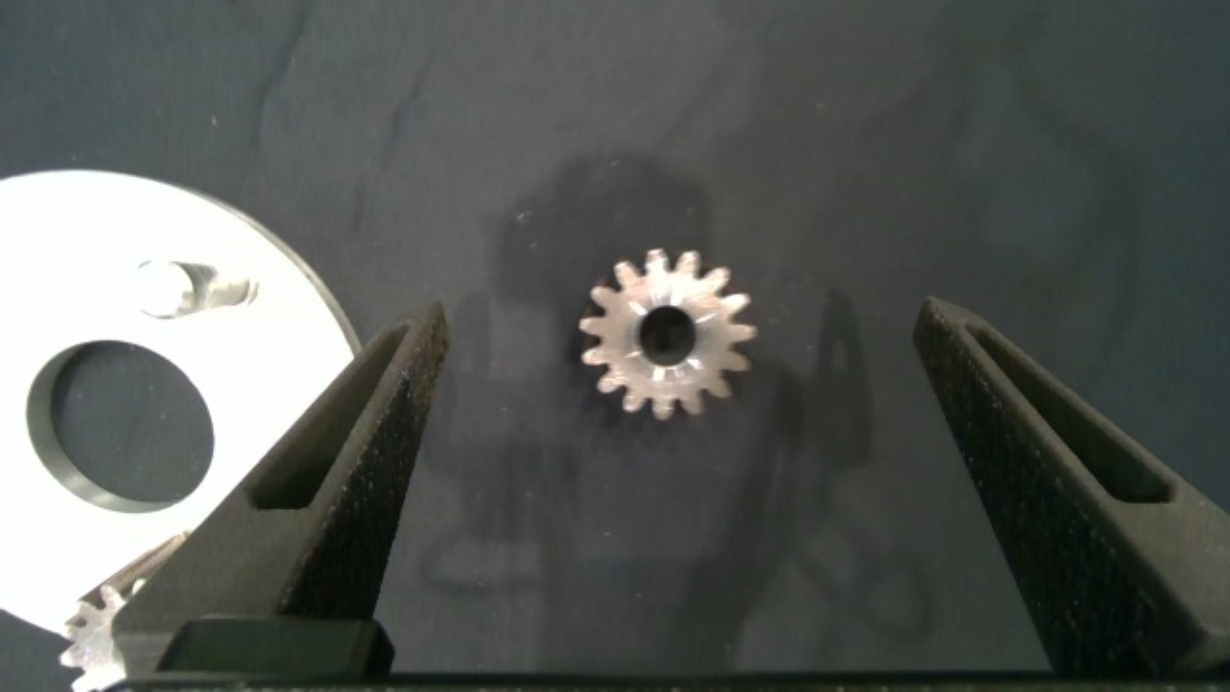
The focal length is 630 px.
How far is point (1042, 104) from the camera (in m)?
0.167
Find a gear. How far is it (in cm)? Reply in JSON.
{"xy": [681, 343], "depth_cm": 16.7}
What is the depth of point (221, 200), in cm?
16.8
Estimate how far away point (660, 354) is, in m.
0.167
